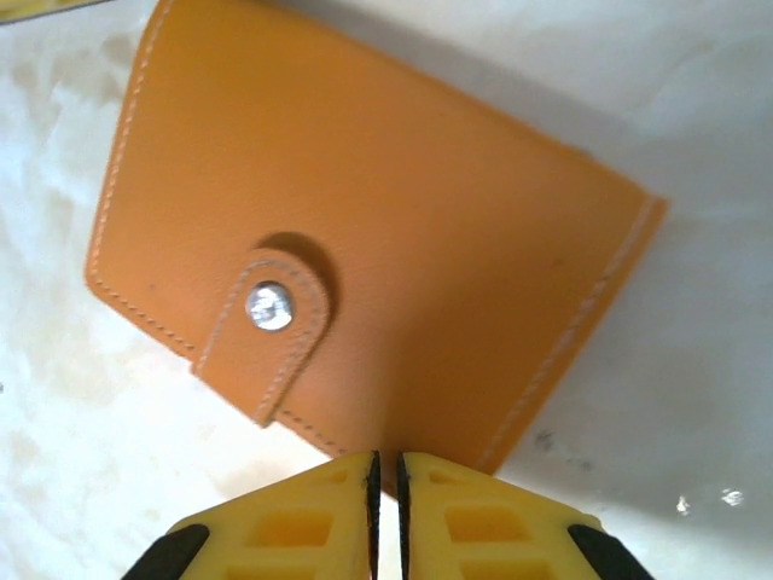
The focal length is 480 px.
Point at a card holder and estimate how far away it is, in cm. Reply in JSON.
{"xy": [399, 242], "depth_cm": 8.4}
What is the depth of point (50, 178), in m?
0.14
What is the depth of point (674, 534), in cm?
9.5
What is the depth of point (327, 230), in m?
0.09
